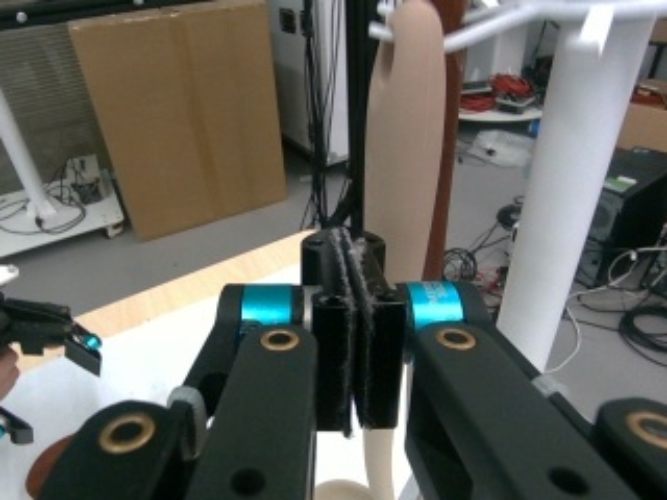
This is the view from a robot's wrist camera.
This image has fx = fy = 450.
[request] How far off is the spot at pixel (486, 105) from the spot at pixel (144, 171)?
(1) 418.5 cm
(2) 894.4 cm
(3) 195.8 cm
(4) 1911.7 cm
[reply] 3
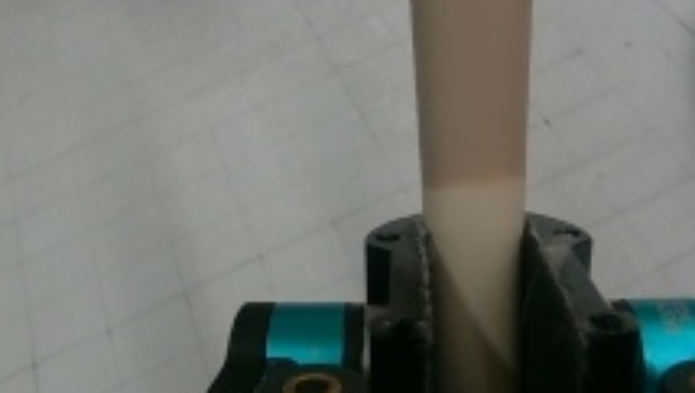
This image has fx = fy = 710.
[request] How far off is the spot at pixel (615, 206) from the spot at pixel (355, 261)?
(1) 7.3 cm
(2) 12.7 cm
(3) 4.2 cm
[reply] 1
